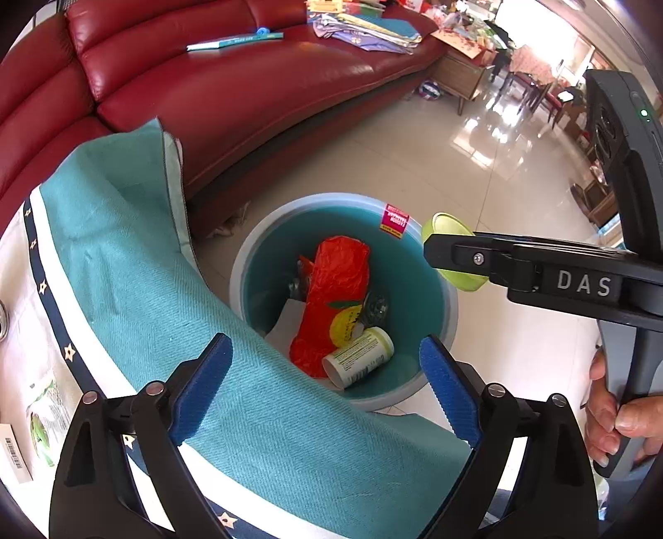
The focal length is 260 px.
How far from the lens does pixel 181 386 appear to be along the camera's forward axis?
70 mm

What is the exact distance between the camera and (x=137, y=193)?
11.90 inches

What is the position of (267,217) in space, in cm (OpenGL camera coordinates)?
(-5.9, 5.4, -26.0)

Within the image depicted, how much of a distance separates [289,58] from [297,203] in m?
0.552

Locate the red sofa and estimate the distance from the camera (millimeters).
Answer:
(248, 91), 425 millimeters

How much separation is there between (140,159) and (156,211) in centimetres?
9.6

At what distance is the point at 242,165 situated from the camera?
50.5 centimetres

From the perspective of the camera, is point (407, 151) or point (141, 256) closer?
point (141, 256)

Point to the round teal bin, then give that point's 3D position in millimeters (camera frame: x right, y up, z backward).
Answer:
(439, 290), at (131, -24, -268)

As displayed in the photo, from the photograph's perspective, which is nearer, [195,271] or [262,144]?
[195,271]

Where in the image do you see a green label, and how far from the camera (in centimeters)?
(358, 360), 31.4 centimeters

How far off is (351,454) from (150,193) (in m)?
0.417

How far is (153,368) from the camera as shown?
0.446 feet

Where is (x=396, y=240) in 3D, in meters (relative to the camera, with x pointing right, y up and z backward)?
(0.092, 0.037, -0.310)

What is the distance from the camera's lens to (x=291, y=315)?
14.56 inches

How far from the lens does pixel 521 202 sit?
1.032 m

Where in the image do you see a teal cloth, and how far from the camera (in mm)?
(137, 265), 162 mm

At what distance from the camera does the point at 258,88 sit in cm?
43.7

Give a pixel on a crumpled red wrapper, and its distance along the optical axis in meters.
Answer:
(335, 294), 0.320 meters

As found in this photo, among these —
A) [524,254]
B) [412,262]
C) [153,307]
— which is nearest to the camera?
[524,254]

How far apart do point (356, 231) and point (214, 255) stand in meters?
0.508

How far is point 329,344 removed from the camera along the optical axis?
33.4cm
